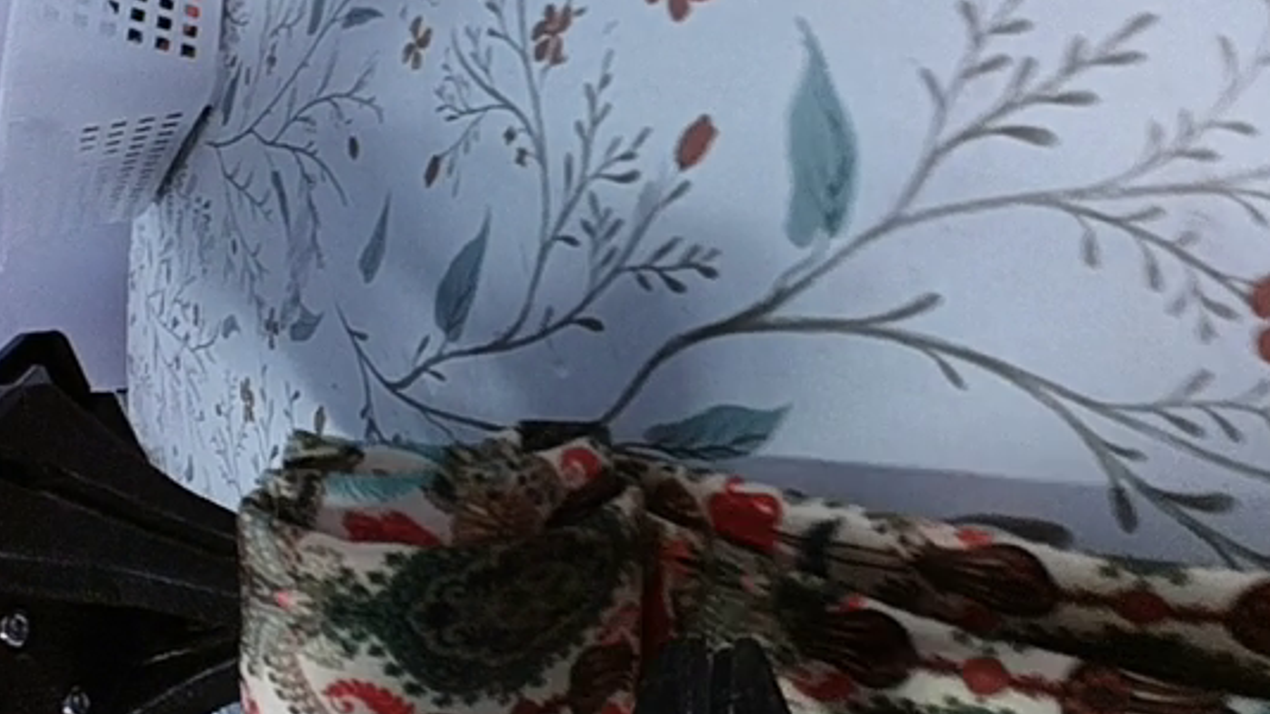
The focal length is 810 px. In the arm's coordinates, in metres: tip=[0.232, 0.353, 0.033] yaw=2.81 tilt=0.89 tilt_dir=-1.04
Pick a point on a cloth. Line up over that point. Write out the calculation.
Cloth: at (455, 610)
Spot straight below the gripper: (810, 624)
Gap right in the picture: about -0.015 m
Gap up in the picture: about 0.011 m
Picture right, in the arm's axes = (cos(yaw), sin(yaw)) = (cos(2.81), sin(2.81)) = (-0.946, 0.326)
Picture up, in the arm's axes = (-sin(yaw), cos(yaw)) = (-0.326, -0.946)
Move = gap right * picture right + gap up * picture up = -0.015 * (-0.946, 0.326) + 0.011 * (-0.326, -0.946) = (0.011, -0.015) m
Goal = tip + move = (0.232, 0.353) + (0.011, -0.015) = (0.243, 0.338) m
Distance to move = sqrt(0.011^2 + (-0.015)^2) = 0.019 m
Already lined up (within 0.02 m)? 0.019 < 0.02, so yes
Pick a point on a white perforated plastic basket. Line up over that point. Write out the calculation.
White perforated plastic basket: at (108, 79)
Spot straight below the gripper: (810, 624)
Gap right in the picture: about -0.293 m
Gap up in the picture: about 0.147 m
Picture right, in the arm's axes = (cos(yaw), sin(yaw)) = (cos(2.81), sin(2.81)) = (-0.946, 0.326)
Picture up, in the arm's axes = (-sin(yaw), cos(yaw)) = (-0.326, -0.946)
Move = gap right * picture right + gap up * picture up = -0.293 * (-0.946, 0.326) + 0.147 * (-0.326, -0.946) = (0.229, -0.235) m
Goal = tip + move = (0.232, 0.353) + (0.229, -0.235) = (0.461, 0.118) m
Distance to move = sqrt(0.229^2 + (-0.235)^2) = 0.328 m
Already lined up (within 0.02 m)? 0.328 >= 0.02, so no
